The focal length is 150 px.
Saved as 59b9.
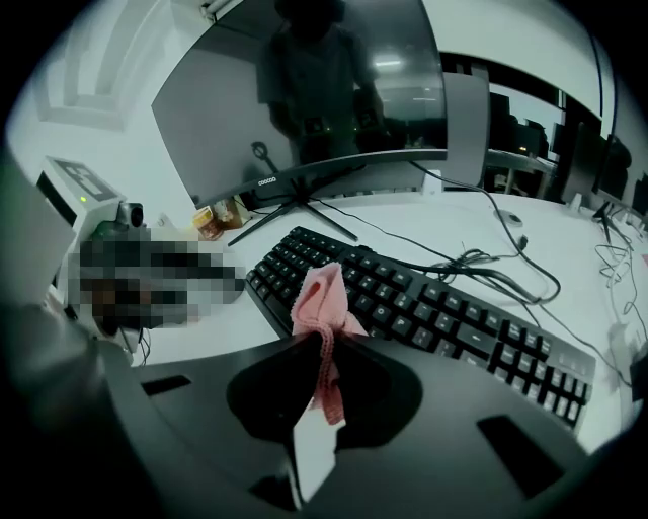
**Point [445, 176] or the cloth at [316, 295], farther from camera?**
Point [445, 176]

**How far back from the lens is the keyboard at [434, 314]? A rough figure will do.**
10 centimeters

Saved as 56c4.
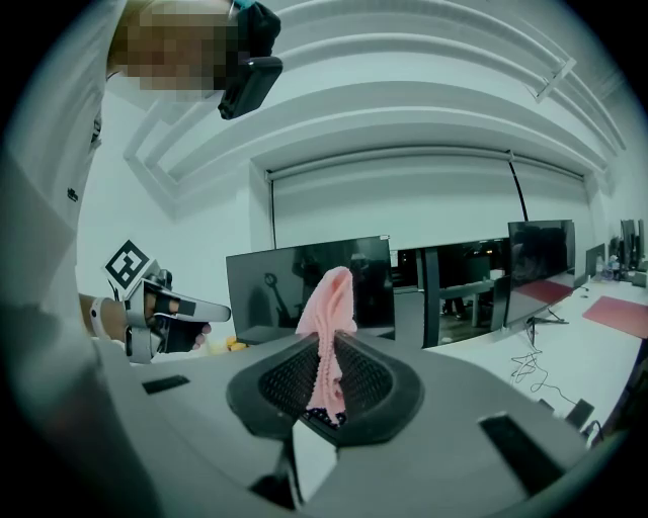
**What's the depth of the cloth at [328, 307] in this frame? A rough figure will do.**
11 centimeters

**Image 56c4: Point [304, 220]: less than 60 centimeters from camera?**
No

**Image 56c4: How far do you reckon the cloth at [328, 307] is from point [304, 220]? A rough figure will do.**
84 centimeters

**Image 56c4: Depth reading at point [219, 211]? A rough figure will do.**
80 centimeters

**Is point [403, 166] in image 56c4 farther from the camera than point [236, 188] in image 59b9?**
Yes

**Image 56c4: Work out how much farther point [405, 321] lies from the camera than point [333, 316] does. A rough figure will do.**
40 centimeters

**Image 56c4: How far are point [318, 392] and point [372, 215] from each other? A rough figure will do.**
84 centimeters

